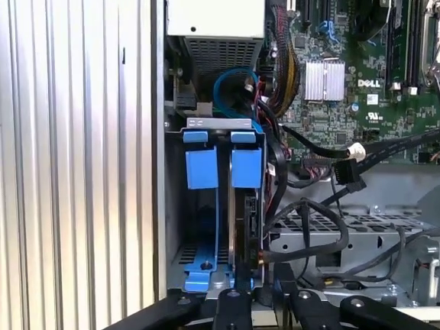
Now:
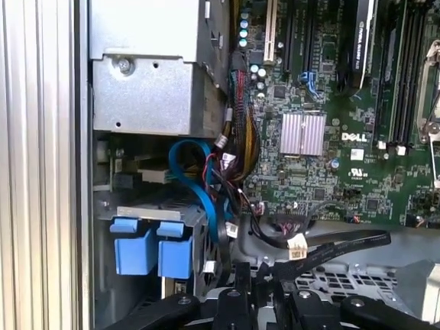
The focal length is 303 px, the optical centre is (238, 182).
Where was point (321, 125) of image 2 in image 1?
[341, 71]
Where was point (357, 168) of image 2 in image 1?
[373, 112]
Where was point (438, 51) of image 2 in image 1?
[435, 3]
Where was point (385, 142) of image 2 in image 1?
[399, 83]
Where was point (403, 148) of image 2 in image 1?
[415, 88]
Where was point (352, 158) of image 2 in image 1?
[368, 103]
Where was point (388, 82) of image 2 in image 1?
[399, 28]
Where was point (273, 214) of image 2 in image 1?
[300, 160]
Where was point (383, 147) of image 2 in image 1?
[398, 87]
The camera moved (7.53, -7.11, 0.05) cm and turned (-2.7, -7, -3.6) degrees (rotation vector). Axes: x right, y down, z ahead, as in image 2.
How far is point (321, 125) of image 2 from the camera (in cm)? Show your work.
Match in image 1: (341, 71)
Lens distortion: small
With the camera's turn undone = (341, 71) rotated by (2.7, 7, 3.6) degrees = (395, 56)
Shift in x = 395 - 321 = 74 px
Pixels from centre = 395 - 238 = 157 px
Depth = (focal length · move right - pixels from centre · move ahead) / shift = (303 · 7.53 - 157 · 0.05) / 74 = (2281.59 - 7.85) / 74 = 2273.74 / 74 = 30.7 cm
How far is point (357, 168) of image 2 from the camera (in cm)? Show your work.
Match in image 1: (373, 112)
Lens distortion: small
With the camera's turn undone = (373, 112) rotated by (2.7, 7, 3.6) degrees = (427, 102)
Shift in x = 427 - 357 = 70 px
Pixels from centre = 427 - 238 = 189 px
Depth = (focal length · move right - pixels from centre · move ahead) / shift = (303 · 7.53 - 189 · 0.05) / 70 = (2281.59 - 9.45) / 70 = 2272.14 / 70 = 32.5 cm
